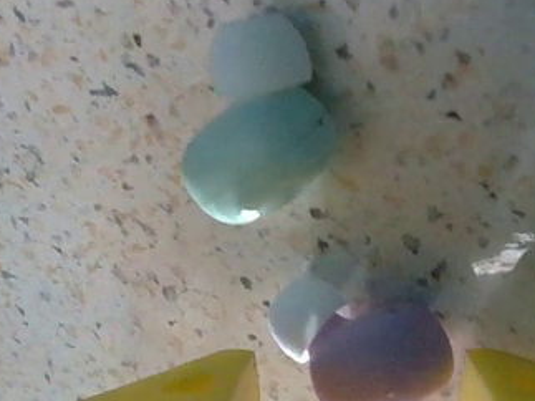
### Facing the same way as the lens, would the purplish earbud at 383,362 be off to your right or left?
right

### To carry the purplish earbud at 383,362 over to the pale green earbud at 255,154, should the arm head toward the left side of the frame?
yes

